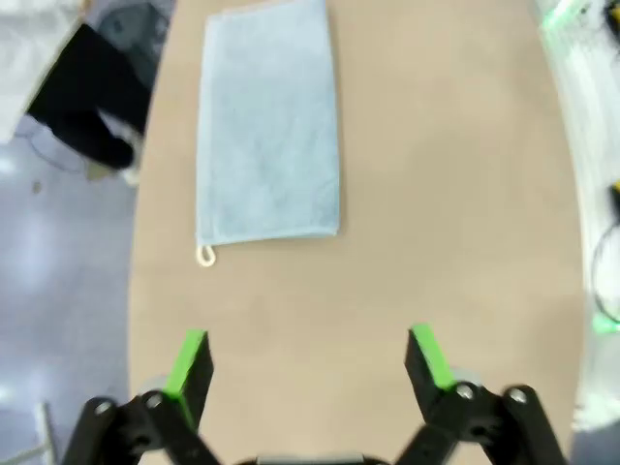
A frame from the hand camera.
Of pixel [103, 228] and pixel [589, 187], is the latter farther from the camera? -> no
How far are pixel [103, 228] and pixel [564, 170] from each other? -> 162.4 cm
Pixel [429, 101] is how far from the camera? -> 41.1 cm
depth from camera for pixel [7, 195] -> 148.7 cm
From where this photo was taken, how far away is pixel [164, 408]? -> 8.7 cm
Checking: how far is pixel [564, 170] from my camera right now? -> 38.5 cm
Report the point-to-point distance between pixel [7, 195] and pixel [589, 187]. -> 249.5 cm
